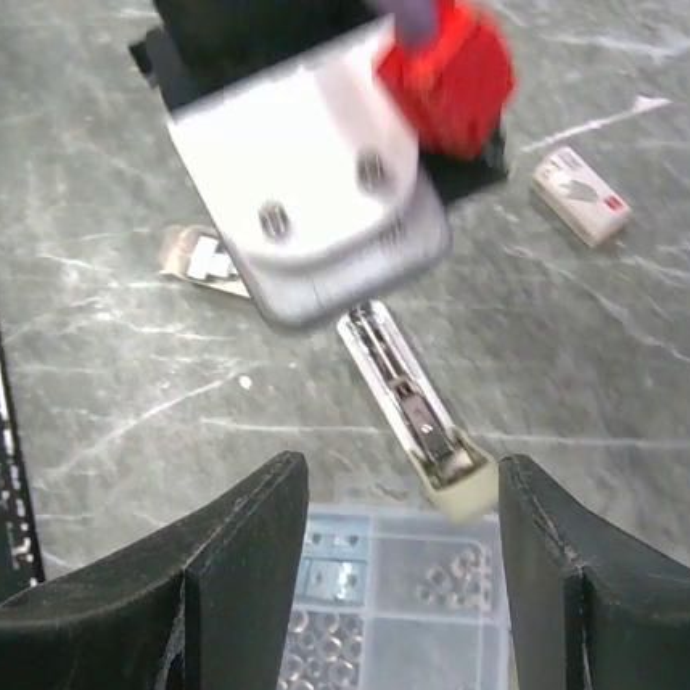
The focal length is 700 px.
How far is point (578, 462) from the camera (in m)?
0.378
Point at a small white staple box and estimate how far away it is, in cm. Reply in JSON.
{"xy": [575, 192], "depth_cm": 39.5}
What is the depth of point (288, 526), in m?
0.133
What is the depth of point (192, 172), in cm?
13.0
